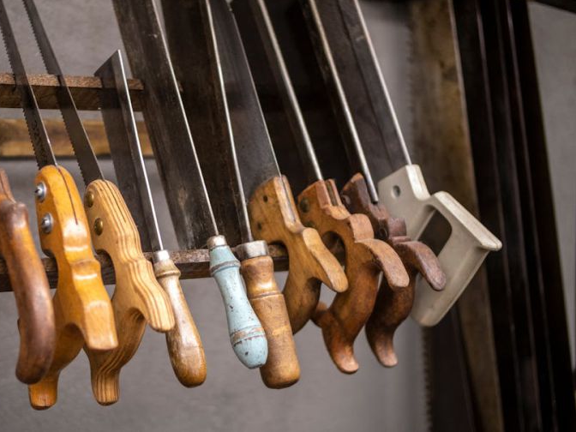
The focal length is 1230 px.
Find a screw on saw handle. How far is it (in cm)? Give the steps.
Position in the image: (72, 279)
Edge pixels: (53, 405), (60, 166)
Apparent size = √((60 - 53)² + (405 - 166)²) = 239 px
Actual size ≈ 20.4 cm
Depth = focal length · actual size / apparent size = 1230 · 20.4 / 239 = 105.0 cm
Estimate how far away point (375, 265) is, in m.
1.17
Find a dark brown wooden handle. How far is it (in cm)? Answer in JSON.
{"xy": [21, 275], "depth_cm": 101.1}
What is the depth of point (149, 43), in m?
1.30
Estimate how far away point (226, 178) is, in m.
1.26
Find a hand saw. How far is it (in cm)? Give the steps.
Position in the image: (147, 218)
Edge pixels: (105, 63), (195, 385)
Apparent size = √((195 - 105)² + (385 - 63)²) = 334 px
Actual size ≈ 32.7 cm
Depth = focal length · actual size / apparent size = 1230 · 32.7 / 334 = 120.4 cm
